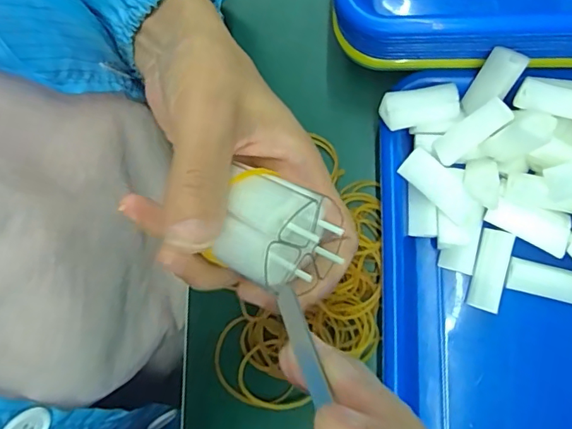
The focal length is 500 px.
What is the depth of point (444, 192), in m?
0.28
